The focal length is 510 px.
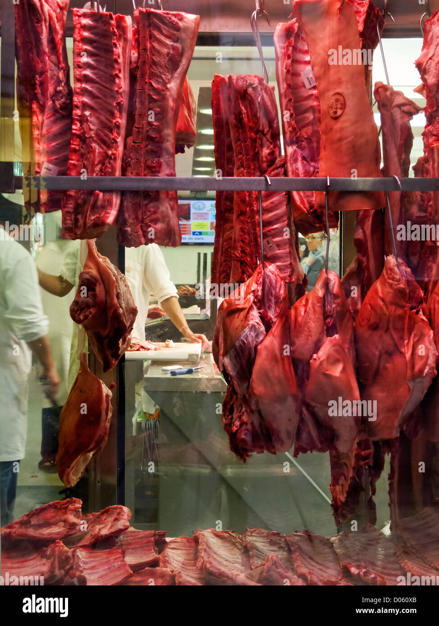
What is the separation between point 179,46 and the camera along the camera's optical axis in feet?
6.89

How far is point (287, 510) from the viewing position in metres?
2.94

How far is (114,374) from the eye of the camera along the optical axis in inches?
117

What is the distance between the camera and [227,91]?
7.67 feet

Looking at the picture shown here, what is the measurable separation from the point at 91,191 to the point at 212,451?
170cm

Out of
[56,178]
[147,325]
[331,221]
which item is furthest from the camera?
[147,325]

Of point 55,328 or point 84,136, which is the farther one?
point 55,328

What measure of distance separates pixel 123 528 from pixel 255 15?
7.67 ft

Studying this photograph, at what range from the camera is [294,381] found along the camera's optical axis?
2.03 m

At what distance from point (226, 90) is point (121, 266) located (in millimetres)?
1122

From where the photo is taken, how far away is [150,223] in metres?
2.11

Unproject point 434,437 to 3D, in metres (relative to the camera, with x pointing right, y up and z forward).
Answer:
(0.95, -0.55, 2.27)

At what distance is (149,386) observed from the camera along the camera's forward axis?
9.80 ft

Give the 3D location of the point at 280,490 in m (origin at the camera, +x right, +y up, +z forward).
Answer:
(0.35, -1.02, 2.96)

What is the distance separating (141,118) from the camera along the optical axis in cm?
211

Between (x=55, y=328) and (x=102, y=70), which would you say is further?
(x=55, y=328)

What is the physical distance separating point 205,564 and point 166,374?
109 centimetres

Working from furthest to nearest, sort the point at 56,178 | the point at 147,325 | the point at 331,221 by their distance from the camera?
the point at 147,325 → the point at 331,221 → the point at 56,178

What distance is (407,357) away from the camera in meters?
2.04

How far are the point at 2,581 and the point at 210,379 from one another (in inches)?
55.8

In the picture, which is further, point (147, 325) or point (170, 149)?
point (147, 325)

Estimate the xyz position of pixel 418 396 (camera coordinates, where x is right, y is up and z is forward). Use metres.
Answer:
(0.80, -0.34, 2.08)

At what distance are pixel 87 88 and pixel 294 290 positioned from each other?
1.24 metres
